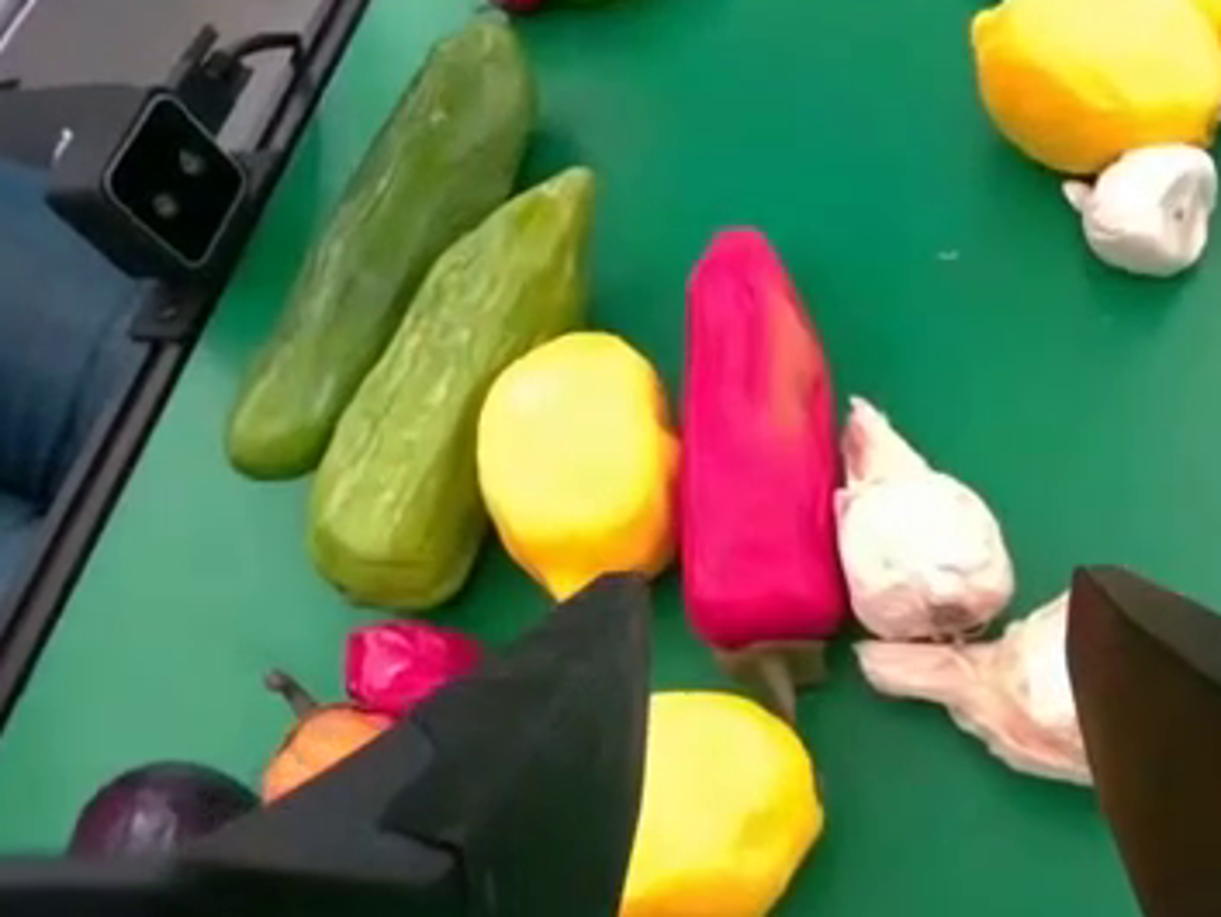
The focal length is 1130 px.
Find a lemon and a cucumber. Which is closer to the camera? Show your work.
Lemon: pixel (1105, 81), depth ≈ 27.9 cm
Cucumber: pixel (437, 174), depth ≈ 32.2 cm
Compare the depths: 27.9 < 32.2
Closer to the camera: lemon
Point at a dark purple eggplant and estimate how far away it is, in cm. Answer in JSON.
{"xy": [160, 804], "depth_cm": 24.1}
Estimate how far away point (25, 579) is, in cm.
33.1
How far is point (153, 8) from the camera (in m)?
2.095
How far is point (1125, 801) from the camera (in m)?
0.092
